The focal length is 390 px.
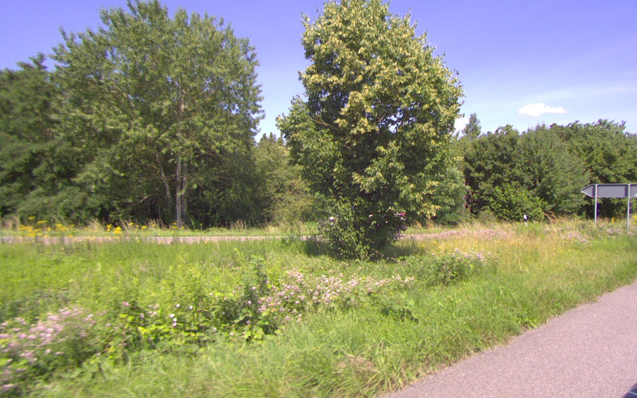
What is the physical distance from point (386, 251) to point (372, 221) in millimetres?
1854

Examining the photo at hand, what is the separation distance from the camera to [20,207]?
2611cm

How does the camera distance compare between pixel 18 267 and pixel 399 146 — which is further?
pixel 18 267

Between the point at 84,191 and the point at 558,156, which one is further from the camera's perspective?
the point at 558,156

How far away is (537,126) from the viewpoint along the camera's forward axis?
119 ft

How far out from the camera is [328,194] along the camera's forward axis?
10414 mm

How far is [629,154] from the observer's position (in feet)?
124

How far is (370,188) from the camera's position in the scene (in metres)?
8.57

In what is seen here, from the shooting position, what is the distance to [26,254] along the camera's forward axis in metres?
11.3

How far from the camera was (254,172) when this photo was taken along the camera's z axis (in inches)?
1417

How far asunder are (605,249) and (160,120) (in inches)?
1023

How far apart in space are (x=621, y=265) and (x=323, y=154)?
22.6 feet

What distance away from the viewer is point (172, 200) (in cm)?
2843

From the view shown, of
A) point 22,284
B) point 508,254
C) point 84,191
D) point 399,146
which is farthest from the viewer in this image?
point 84,191

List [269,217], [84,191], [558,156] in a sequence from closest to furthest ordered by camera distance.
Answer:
[84,191] → [558,156] → [269,217]

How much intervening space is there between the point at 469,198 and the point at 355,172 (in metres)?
32.0

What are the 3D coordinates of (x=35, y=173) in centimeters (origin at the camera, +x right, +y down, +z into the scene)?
(-1966, -168, 2757)

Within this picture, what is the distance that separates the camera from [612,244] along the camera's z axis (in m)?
11.2

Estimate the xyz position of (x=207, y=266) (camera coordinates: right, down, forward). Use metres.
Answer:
(-2.64, 1.55, 9.32)

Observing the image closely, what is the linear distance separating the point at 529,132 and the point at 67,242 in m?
37.6

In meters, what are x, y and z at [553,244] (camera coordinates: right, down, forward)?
(6.79, 1.25, 11.05)

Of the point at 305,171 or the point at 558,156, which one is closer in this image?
the point at 305,171

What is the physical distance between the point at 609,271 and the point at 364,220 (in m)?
4.99
